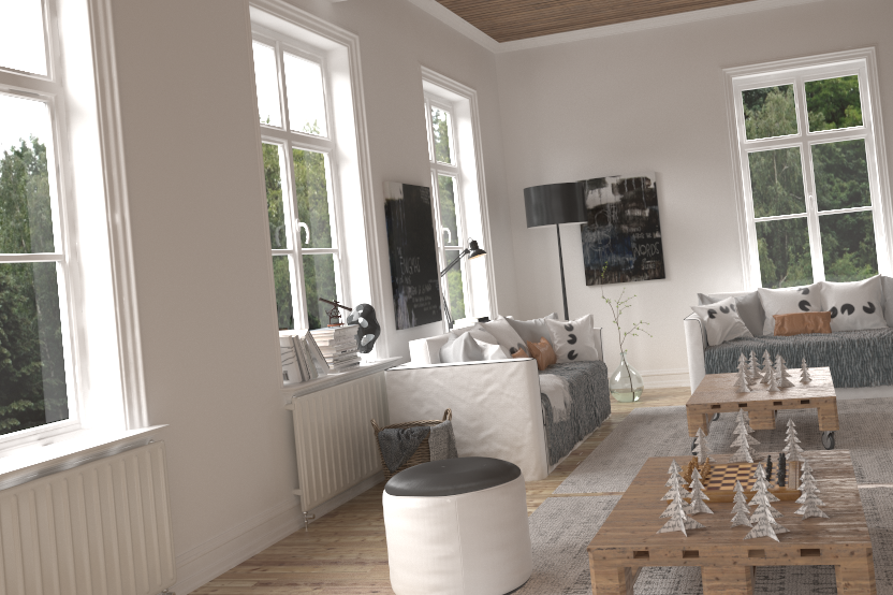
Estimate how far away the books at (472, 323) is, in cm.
726.6
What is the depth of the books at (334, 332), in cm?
512.4
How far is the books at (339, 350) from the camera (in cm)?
512.7
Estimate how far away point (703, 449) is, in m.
3.663
